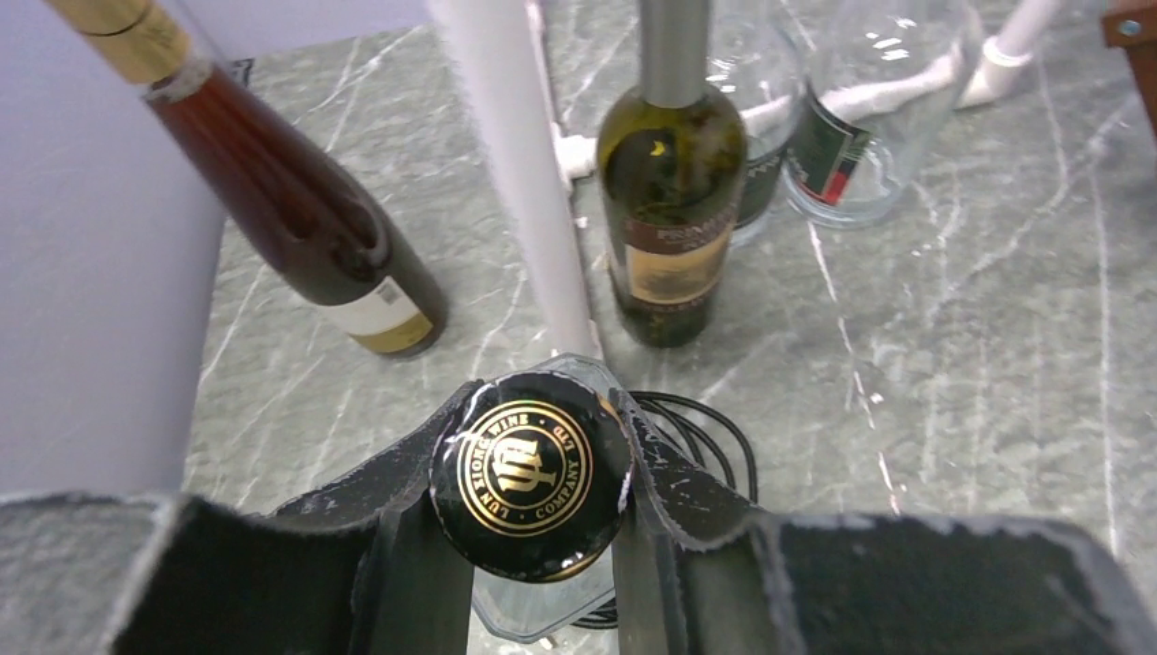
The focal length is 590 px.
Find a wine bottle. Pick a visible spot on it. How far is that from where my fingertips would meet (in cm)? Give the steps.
Where the fingertips would meet: pixel (552, 400), depth: about 14.9 cm
Wine bottle: pixel (324, 235), depth: about 31.9 cm
Forward = object depth - fingertip depth = 31.9 - 14.9 = 17.0 cm
Right of the fingertips: about -13.2 cm
Down from the fingertips: about -7.0 cm
Total distance = sqrt(forward^2 + right^2 + down^2) = sqrt(17.0^2 + (-13.2)^2 + (-7.0)^2) = 22.6 cm
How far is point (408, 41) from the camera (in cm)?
60.0
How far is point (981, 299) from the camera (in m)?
0.422
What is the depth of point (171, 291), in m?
0.501
